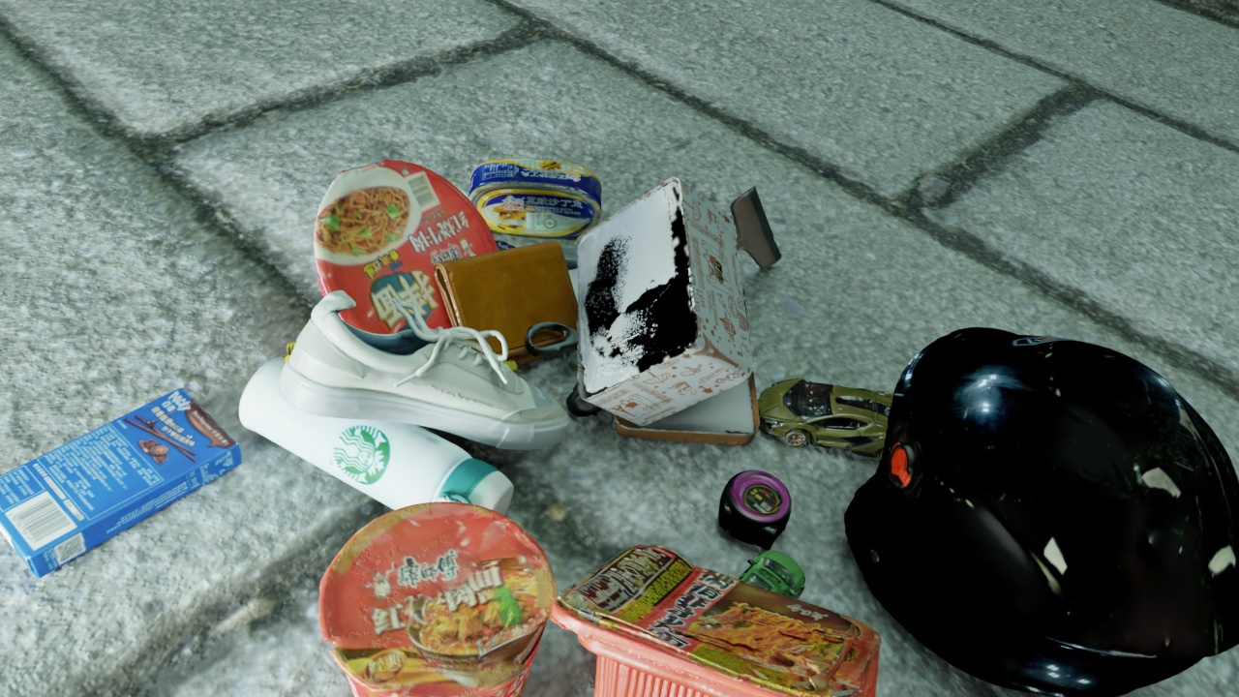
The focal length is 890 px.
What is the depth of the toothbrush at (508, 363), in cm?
73.6
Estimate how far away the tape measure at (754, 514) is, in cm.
71.3
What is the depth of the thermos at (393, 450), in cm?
68.7
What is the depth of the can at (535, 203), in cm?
98.1
